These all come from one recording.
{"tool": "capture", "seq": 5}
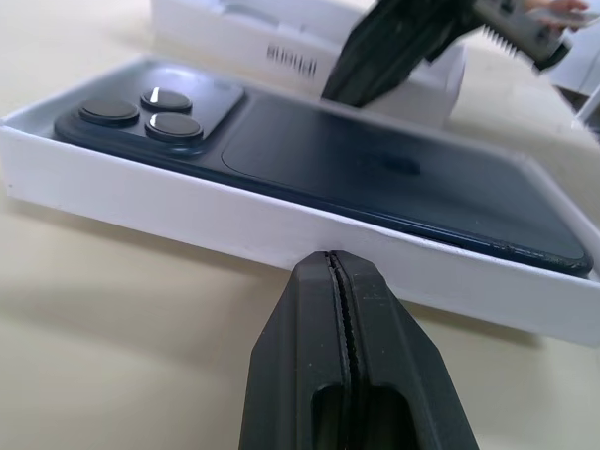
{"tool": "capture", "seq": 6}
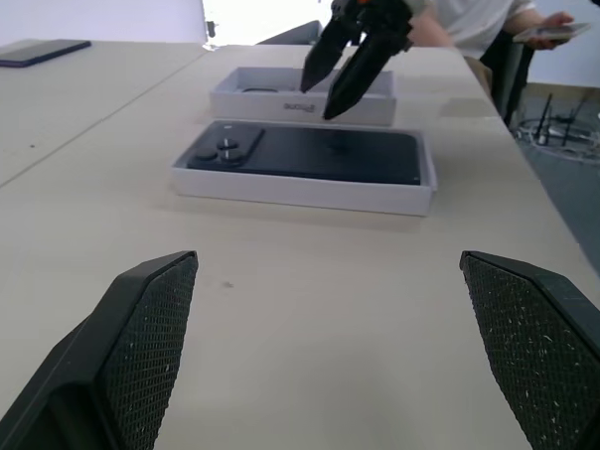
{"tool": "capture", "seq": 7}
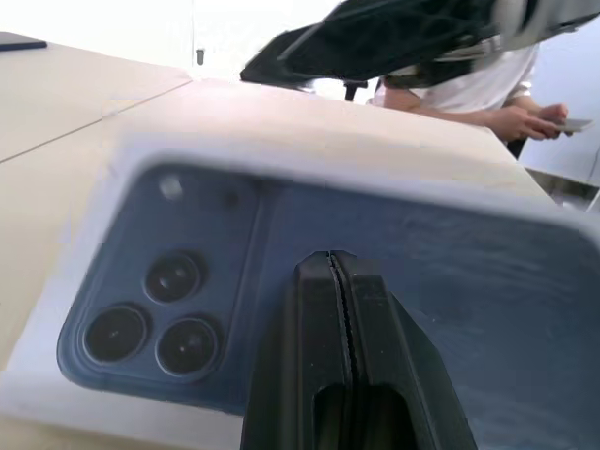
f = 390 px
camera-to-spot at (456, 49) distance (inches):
5.8
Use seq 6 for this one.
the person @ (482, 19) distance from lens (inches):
40.2
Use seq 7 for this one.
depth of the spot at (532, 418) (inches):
3.6
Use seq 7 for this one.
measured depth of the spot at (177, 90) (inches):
18.0
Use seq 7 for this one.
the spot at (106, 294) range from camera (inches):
3.9
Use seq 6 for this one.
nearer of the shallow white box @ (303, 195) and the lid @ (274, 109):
shallow white box
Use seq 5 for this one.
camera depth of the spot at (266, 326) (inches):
2.8
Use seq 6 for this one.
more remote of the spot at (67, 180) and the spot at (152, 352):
spot at (67, 180)
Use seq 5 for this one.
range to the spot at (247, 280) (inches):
4.4
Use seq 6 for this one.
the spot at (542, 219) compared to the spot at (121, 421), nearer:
spot at (121, 421)
